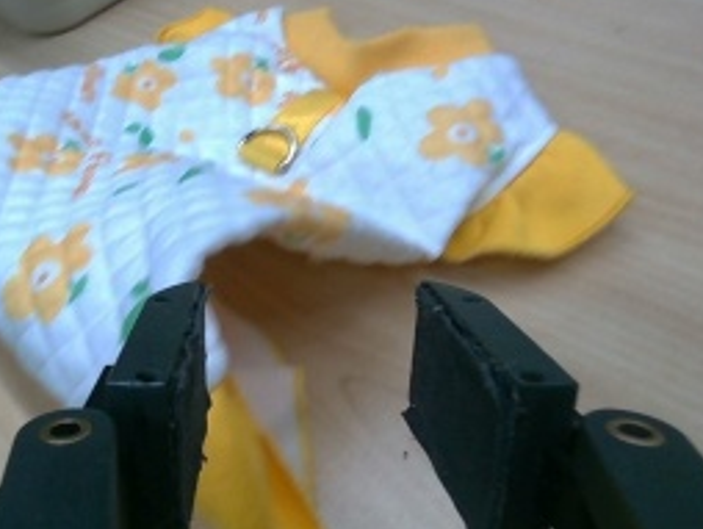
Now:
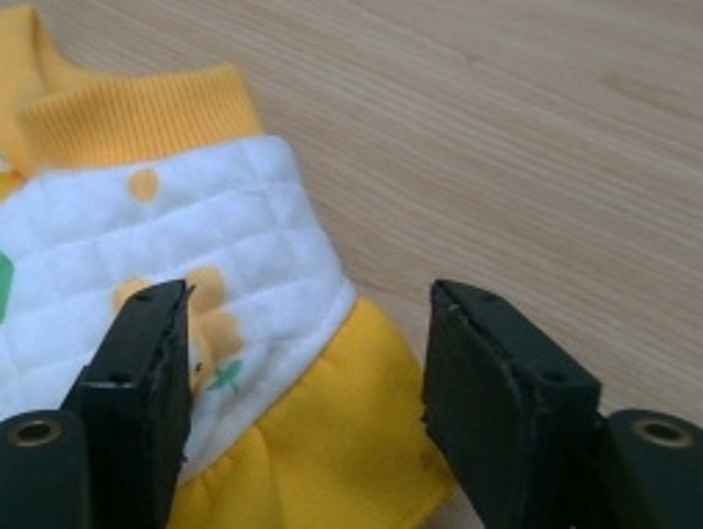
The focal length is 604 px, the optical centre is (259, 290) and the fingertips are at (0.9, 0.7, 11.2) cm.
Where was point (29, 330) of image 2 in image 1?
[385, 139]
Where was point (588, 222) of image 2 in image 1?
[702, 111]
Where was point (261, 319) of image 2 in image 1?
[509, 133]
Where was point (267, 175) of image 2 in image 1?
[505, 73]
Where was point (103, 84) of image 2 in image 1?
[409, 32]
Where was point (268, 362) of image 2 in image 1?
[514, 154]
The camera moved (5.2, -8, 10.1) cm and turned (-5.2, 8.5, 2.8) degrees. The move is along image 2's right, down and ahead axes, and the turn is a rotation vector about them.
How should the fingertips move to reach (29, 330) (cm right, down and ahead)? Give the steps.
Match in image 1: (385, 139)
Lens distortion: small
Without the rotation = (385, 139) rotated by (5.2, -8.5, -2.8) degrees = (287, 79)
Parallax in x = 287 - 29 = 258 px
Pixels from centre = 287 - 259 = 28 px
Depth = (focal length × move right - pixels from centre × move ahead) / parallax = (604 × 5.2 - 28 × 10.1) / 258 = (3140.8 - 282.8) / 258 = 2858 / 258 = 11.1 cm
Right of the camera = (x - centre x) × depth / focal length = (29 - 259) × 11.1 / 604 = -4.2 cm
Down from the camera = (y - centre y) × depth / focal length = (330 - 290) × 11.1 / 604 = 0.7 cm
Offset = (right, down, depth) - fingertips = (-4.2, 0.7, 11.1) - (0.9, 0.7, 11.2) = (-5.1, 0.0, -0.1) cm
Is that point where the fingertips would close? no
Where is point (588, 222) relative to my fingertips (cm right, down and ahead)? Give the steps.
Match in image 1: (702, 111)
Lens distortion: small
Without the rotation = (702, 111) rotated by (5.2, -8.5, -2.8) degrees = (578, 50)
Parallax in y = 50 - 222 = -172 px
Pixels from centre = 50 - 290 = -240 px
Depth = (focal length × move down - pixels from centre × move ahead) / parallax = (604 × (-8) - (-240) × 10.1) / (-172) = (-4832 - (-2424)) / (-172) = -2408 / (-172) = 14.0 cm
Right of the camera = (x - centre x) × depth / focal length = (588 - 259) × 14.0 / 604 = 7.6 cm
Down from the camera = (y - centre y) × depth / focal length = (222 - 290) × 14.0 / 604 = -1.6 cm
Offset = (right, down, depth) - fingertips = (7.6, -1.6, 14.0) - (0.9, 0.7, 11.2) = (6.7, -2.3, 2.8) cm
Is that point where the fingertips would close? no
